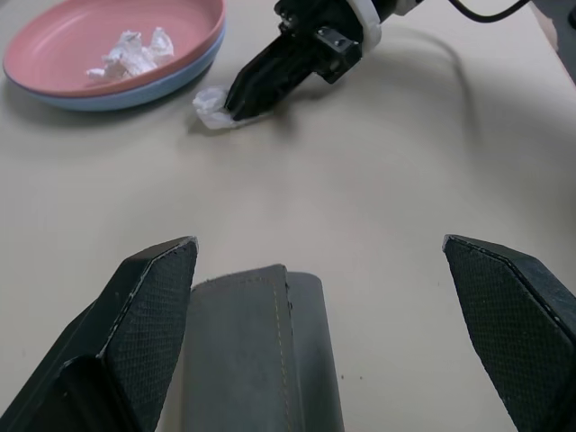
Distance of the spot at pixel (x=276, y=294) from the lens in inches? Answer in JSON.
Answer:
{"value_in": 5.8}
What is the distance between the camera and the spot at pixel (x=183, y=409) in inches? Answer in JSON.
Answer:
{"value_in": 5.1}
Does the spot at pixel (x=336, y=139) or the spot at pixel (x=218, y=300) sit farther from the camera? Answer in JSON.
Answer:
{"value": "spot at pixel (x=336, y=139)"}
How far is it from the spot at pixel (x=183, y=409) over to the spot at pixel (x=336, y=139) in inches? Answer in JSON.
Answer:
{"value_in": 7.4}
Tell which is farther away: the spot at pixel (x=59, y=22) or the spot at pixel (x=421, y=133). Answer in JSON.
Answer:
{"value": "spot at pixel (x=59, y=22)"}
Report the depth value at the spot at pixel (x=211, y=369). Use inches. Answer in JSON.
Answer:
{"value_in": 5.3}
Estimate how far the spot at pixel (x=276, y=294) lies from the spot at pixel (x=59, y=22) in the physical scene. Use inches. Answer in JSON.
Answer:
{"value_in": 14.9}
